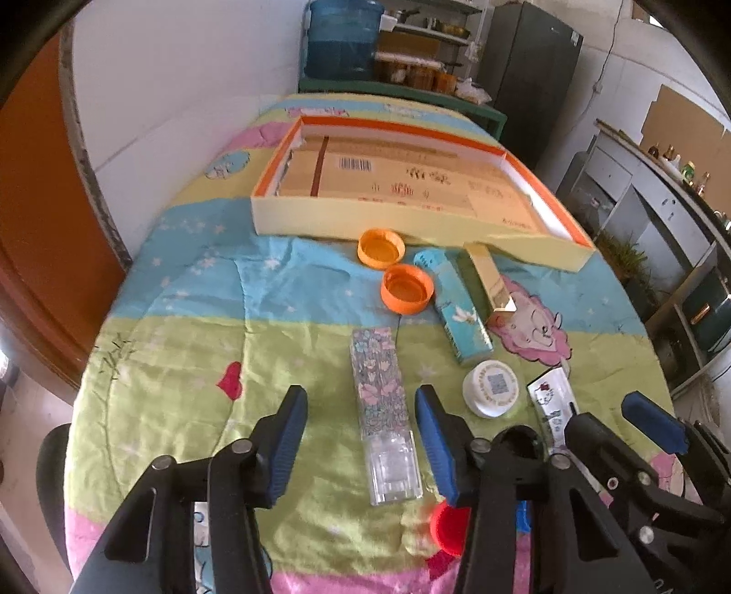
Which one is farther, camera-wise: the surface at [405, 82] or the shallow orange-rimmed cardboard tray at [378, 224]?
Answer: the surface at [405, 82]
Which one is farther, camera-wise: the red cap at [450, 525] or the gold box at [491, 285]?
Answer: the gold box
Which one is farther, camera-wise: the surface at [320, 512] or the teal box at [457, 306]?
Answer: the teal box at [457, 306]
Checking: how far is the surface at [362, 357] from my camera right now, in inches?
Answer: about 5.0 inches
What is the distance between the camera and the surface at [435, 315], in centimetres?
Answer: about 16.3 centimetres
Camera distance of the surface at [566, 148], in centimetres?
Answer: about 143.5 centimetres
